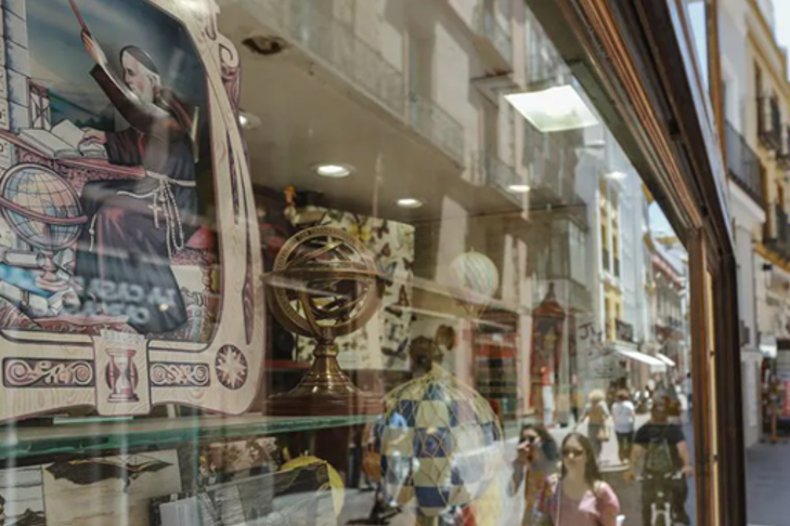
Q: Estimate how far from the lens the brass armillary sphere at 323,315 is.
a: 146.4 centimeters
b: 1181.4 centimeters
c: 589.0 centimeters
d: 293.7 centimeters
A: a
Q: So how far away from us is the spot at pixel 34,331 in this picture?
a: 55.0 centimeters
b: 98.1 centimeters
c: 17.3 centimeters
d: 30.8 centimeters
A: b
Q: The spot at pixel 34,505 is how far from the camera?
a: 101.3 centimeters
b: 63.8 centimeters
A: a
